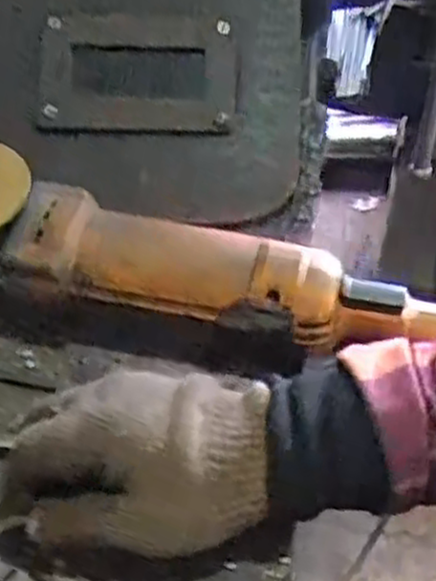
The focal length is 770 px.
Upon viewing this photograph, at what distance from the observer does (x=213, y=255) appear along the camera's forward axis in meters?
0.44

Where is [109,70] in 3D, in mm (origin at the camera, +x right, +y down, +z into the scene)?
(-74, -150, 530)

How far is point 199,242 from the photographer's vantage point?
17.50 inches

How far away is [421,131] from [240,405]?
1.31 m

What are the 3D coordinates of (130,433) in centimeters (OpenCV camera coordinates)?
(-3.9, 6.4, 33.9)

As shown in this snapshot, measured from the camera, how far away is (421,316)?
1.399 feet

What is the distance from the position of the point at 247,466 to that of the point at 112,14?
1.112ft

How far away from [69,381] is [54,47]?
0.23m

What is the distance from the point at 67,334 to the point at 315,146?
22.4 centimetres

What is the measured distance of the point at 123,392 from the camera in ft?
1.17

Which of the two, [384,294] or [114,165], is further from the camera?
[114,165]

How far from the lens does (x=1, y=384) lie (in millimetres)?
454

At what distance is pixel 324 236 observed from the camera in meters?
1.77

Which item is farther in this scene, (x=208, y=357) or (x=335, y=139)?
(x=335, y=139)

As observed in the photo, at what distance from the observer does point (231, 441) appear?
345 mm

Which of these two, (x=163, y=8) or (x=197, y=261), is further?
(x=163, y=8)

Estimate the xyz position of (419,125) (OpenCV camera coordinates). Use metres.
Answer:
(0.402, -0.329, 1.557)

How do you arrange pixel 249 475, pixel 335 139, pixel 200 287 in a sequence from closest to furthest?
pixel 249 475 < pixel 200 287 < pixel 335 139

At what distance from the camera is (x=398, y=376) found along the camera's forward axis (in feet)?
1.14

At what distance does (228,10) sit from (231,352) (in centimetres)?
23.8

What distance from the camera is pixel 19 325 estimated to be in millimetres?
473

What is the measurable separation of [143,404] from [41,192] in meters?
0.16

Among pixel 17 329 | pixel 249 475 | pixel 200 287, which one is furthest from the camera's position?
pixel 17 329
